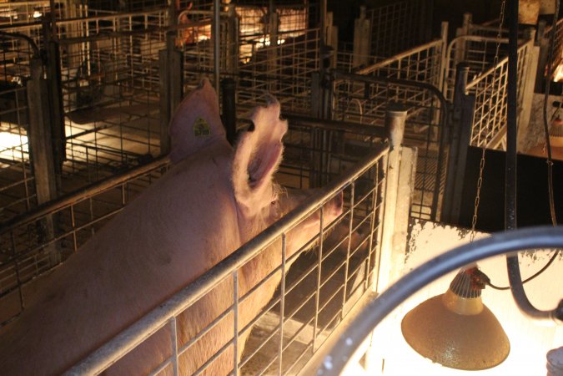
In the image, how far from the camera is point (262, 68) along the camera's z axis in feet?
24.1

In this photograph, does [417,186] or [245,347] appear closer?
[245,347]

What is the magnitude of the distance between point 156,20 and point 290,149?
14.9ft

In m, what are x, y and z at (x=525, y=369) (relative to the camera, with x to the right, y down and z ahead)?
(0.97, 0.72, 2.49)

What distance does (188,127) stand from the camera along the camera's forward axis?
196 cm

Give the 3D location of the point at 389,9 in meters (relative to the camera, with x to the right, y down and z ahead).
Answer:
(1.53, -2.54, 8.95)

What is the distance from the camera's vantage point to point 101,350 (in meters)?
0.99

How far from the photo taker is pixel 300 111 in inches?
243

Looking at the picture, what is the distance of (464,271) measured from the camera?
1.63 m

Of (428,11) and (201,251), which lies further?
(428,11)

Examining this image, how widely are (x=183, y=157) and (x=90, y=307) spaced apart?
0.67m

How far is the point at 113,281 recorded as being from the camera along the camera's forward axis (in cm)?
146

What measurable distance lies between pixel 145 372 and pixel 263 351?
139 cm

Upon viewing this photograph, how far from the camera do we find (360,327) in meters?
0.65

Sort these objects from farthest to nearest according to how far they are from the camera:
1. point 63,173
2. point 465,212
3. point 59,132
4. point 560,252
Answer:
point 63,173 → point 59,132 → point 465,212 → point 560,252

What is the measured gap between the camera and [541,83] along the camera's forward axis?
5.68 metres

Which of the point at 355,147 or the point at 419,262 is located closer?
the point at 419,262

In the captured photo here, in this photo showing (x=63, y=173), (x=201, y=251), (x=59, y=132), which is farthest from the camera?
(x=63, y=173)

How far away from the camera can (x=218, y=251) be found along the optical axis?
1.65 metres

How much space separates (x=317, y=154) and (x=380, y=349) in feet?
5.33

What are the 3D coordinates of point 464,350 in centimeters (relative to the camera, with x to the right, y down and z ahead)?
(46, 41, 157)

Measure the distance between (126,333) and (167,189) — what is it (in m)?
0.70

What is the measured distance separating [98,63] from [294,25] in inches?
132
